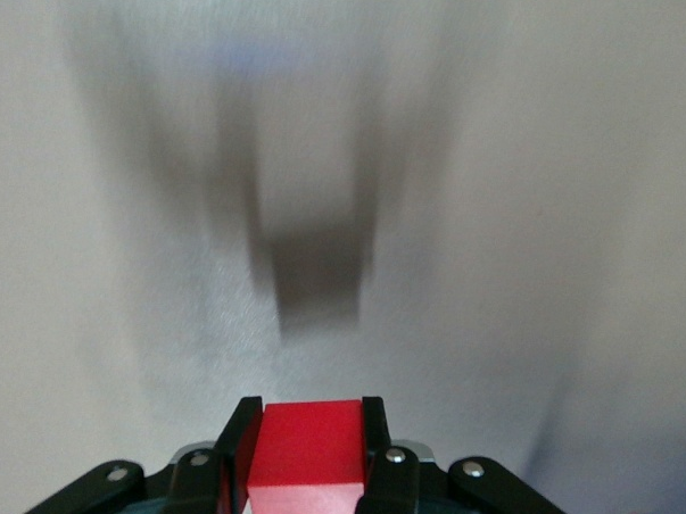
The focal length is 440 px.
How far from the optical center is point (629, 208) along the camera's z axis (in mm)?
200

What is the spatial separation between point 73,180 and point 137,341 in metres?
0.073

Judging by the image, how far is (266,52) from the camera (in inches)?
5.87

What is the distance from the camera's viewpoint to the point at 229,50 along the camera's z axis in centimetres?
14.7

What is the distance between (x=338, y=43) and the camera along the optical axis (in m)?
0.151

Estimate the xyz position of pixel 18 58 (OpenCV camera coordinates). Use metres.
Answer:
(-0.103, -0.063, 0.138)

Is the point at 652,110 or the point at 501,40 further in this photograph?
the point at 652,110

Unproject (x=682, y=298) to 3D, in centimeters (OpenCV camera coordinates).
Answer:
(17.8, 2.2, 23.1)

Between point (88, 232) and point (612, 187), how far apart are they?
0.719ft

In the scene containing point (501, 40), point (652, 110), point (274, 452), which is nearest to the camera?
point (274, 452)

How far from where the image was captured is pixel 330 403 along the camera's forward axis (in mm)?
156

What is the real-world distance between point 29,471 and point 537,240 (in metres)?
0.269

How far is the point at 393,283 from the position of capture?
0.198m

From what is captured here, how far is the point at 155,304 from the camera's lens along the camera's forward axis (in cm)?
18.4

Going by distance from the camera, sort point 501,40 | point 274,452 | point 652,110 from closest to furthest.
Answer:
point 274,452 < point 501,40 < point 652,110

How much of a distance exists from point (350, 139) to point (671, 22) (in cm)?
12.8

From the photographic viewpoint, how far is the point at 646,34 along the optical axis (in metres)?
0.167

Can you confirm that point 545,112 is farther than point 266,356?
No

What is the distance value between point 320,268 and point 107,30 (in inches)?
4.46

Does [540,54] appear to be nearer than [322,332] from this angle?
Yes

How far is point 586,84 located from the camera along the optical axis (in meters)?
0.171

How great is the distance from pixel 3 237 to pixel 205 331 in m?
0.084

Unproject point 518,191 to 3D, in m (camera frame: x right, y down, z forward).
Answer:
(0.074, -0.028, 0.187)
